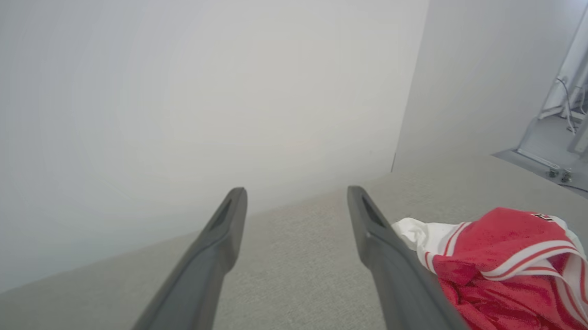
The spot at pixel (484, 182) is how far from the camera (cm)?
about 48.3cm
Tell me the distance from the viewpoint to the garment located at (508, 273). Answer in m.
about 0.233m
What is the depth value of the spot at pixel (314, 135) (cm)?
about 57.6cm
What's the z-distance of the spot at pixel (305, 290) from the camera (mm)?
about 304mm
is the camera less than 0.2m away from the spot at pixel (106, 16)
no
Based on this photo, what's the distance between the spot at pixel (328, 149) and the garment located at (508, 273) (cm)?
about 42.7cm
